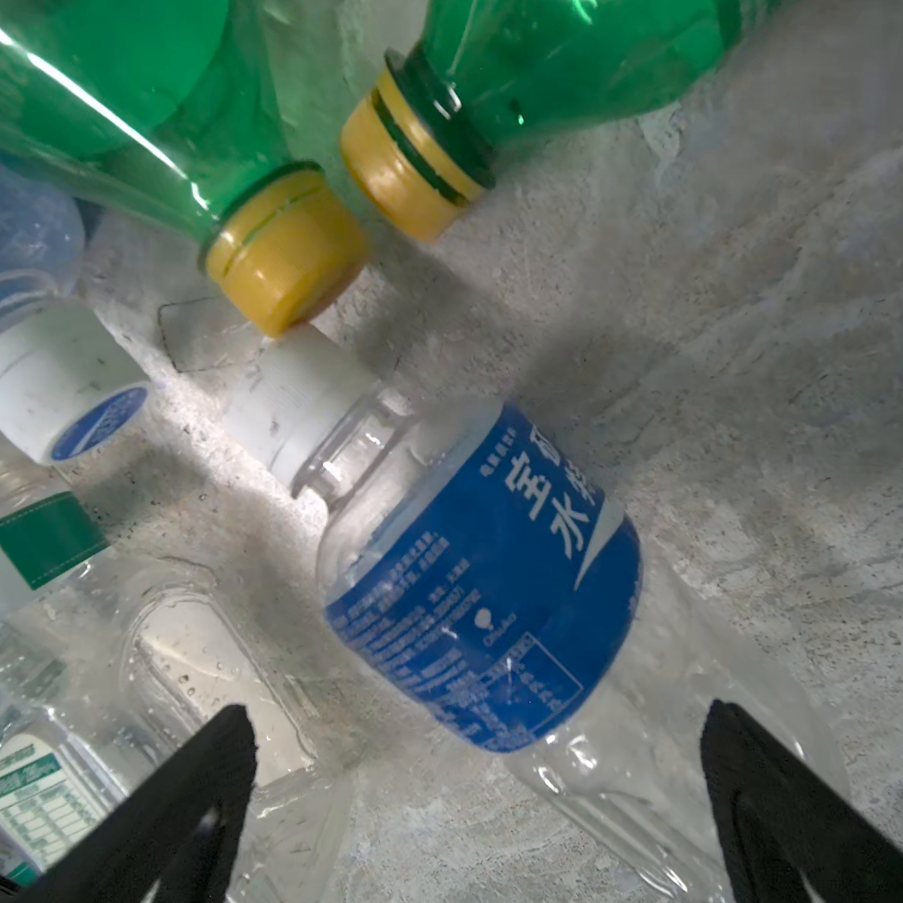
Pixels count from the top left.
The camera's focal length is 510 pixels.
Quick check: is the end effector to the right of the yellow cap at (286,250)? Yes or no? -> yes
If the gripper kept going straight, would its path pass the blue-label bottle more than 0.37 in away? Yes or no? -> yes
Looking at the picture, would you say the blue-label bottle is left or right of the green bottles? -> right
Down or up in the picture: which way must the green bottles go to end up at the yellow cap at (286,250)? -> down
